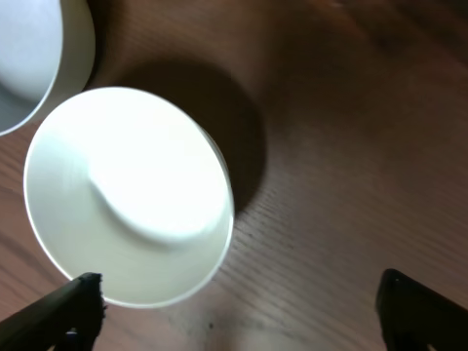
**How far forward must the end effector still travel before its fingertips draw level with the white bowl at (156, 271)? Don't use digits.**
Eight centimetres

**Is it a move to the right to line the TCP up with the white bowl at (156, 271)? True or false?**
False

